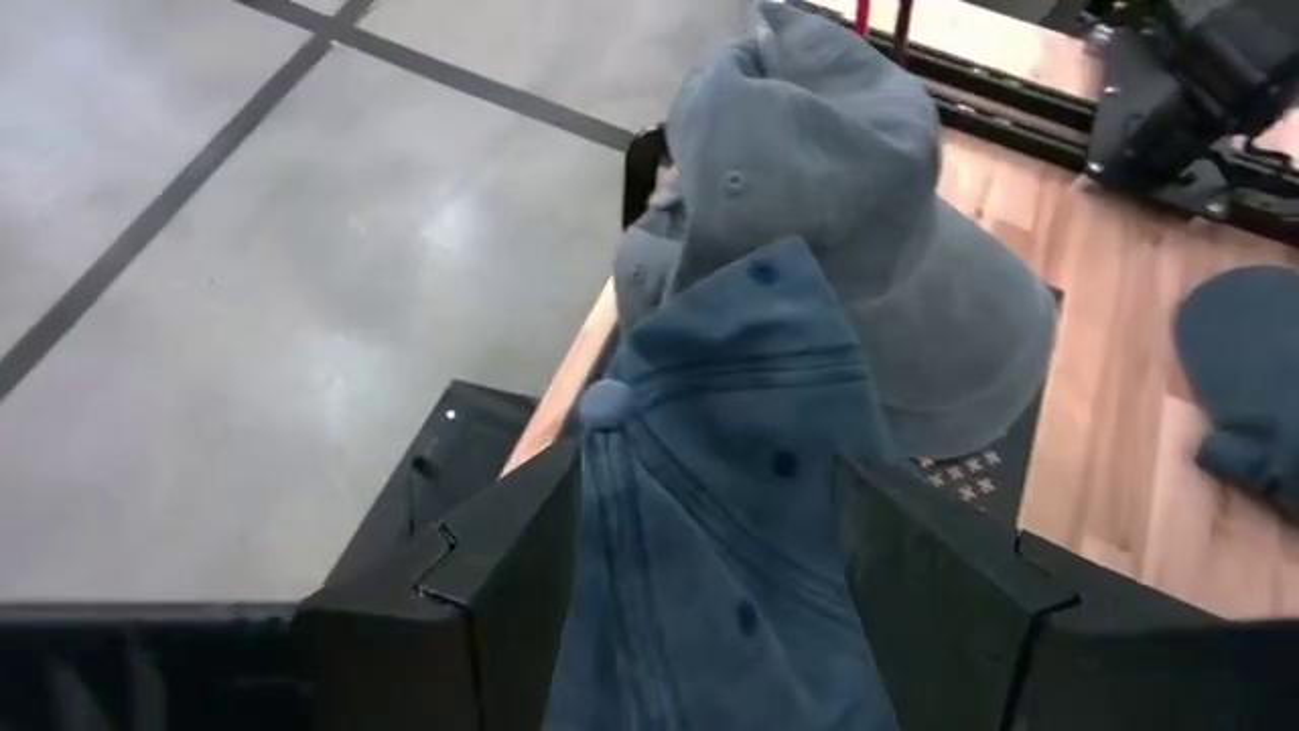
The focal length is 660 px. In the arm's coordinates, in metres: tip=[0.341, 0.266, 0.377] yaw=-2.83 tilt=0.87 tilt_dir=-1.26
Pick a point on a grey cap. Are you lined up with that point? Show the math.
Grey cap: pixel (833, 224)
Going straight down, the gripper lands at: (691, 583)
Gap right in the picture ~ 0.056 m
Gap up in the picture ~ 0.127 m
Picture right, in the arm's axes = (cos(yaw), sin(yaw)) = (cos(-2.83), sin(-2.83)) = (-0.952, -0.307)
Picture up, in the arm's axes = (-sin(yaw), cos(yaw)) = (0.307, -0.952)
Move = gap right * picture right + gap up * picture up = 0.056 * (-0.952, -0.307) + 0.127 * (0.307, -0.952) = (-0.014, -0.138) m
New position = tip + move = (0.341, 0.266) + (-0.014, -0.138) = (0.327, 0.128) m
Length of the move = sqrt((-0.014)**2 + (-0.138)**2) = 0.139 m
Lined up (within 0.02 m)? 0.139 >= 0.02, so no
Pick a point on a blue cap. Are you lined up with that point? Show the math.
Blue cap: pixel (711, 508)
Going straight down, the gripper lands at: (691, 583)
Gap right in the picture ~ 0.007 m
Gap up in the picture ~ 0.023 m
Picture right, in the arm's axes = (cos(yaw), sin(yaw)) = (cos(-2.83), sin(-2.83)) = (-0.952, -0.307)
Picture up, in the arm's axes = (-sin(yaw), cos(yaw)) = (0.307, -0.952)
Move = gap right * picture right + gap up * picture up = 0.007 * (-0.952, -0.307) + 0.023 * (0.307, -0.952) = (0.000, -0.024) m
New position = tip + move = (0.341, 0.266) + (0.000, -0.024) = (0.341, 0.242) m
Length of the move = sqrt(0.000**2 + (-0.024)**2) = 0.024 m
Lined up (within 0.02 m)? 0.024 >= 0.02, so no
